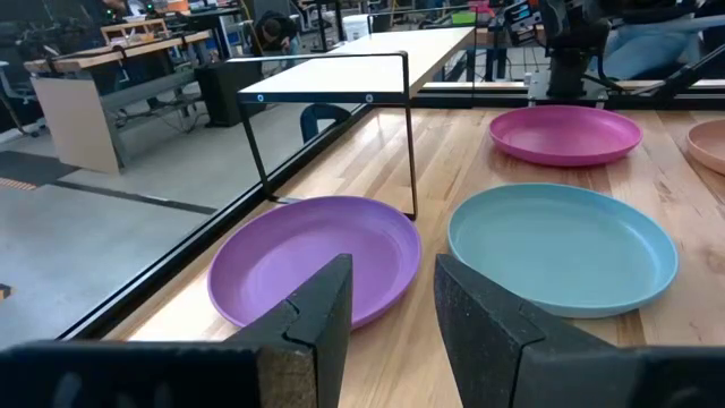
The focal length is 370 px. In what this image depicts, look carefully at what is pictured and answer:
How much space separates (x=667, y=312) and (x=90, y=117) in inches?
136.19

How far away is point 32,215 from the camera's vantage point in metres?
2.453

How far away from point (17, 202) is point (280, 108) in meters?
2.256

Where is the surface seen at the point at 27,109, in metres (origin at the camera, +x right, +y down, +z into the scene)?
(-3.293, -0.957, 3.549)

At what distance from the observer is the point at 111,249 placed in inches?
78.18

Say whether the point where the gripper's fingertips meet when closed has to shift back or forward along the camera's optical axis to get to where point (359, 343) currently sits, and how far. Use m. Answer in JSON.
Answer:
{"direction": "forward", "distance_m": 0.171}

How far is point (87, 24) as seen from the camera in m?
2.806

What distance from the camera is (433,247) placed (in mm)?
369

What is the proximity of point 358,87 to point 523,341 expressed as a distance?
0.330m

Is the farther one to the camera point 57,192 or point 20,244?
point 57,192

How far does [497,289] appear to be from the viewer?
81 millimetres

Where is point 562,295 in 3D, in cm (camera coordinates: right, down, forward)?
(15.9, 7.1, 29.3)

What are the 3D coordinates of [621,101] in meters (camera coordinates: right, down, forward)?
(0.438, -0.181, 0.622)

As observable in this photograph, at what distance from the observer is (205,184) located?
250.5 centimetres

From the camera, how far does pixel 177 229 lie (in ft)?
6.818

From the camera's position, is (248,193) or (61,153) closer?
(248,193)

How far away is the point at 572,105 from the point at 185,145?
3.255 m

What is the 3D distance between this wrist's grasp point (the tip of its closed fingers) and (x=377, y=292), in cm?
21.8

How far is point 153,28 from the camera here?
311.0 cm

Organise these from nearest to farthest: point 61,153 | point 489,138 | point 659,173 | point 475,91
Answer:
point 659,173
point 489,138
point 475,91
point 61,153

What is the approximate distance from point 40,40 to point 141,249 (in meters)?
2.164

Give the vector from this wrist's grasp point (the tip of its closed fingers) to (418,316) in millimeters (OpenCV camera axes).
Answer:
(33, 69, 186)

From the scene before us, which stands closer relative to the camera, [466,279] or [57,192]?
[466,279]

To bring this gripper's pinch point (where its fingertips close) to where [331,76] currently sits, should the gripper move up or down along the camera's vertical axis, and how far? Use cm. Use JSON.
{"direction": "up", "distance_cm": 16.9}

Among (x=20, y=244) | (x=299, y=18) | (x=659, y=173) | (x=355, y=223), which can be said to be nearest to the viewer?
(x=355, y=223)

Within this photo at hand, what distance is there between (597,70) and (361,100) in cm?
53.6

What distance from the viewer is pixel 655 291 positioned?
0.269 m
